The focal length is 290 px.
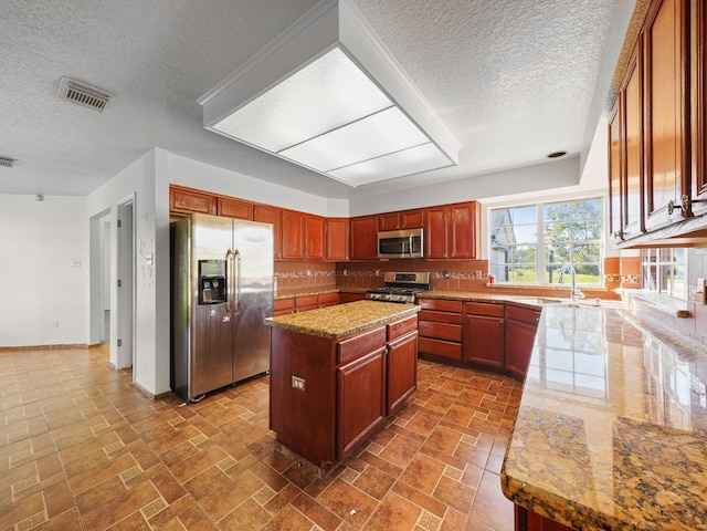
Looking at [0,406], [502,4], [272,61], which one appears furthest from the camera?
[0,406]

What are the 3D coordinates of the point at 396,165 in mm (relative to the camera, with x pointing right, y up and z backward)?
(438, 1029, -2938)

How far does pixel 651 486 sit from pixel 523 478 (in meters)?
0.23

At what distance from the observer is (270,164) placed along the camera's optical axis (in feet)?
11.6

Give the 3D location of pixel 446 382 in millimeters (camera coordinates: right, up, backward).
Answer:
(1060, -1324, -3240)

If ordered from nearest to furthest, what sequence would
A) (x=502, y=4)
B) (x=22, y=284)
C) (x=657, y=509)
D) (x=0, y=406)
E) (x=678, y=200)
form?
(x=657, y=509), (x=678, y=200), (x=502, y=4), (x=0, y=406), (x=22, y=284)

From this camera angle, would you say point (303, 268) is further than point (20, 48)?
Yes

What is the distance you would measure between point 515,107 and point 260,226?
111 inches

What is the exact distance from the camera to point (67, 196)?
4.84 meters

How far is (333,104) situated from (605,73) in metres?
1.64

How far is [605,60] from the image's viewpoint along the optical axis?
5.48 ft

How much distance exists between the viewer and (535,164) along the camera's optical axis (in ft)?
11.8

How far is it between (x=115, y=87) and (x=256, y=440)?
277 centimetres

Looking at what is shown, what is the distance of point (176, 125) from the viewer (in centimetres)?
255

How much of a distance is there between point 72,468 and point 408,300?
351 cm

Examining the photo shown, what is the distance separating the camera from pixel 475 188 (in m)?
4.04

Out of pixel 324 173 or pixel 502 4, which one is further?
pixel 324 173

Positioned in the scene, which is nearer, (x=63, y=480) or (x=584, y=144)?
(x=63, y=480)

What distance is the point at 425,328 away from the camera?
12.9 ft

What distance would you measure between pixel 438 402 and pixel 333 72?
2825mm

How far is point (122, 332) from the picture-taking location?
3.79m

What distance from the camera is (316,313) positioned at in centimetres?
230

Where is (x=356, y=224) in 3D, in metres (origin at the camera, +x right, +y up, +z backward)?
(0.05, 0.75, -5.16)
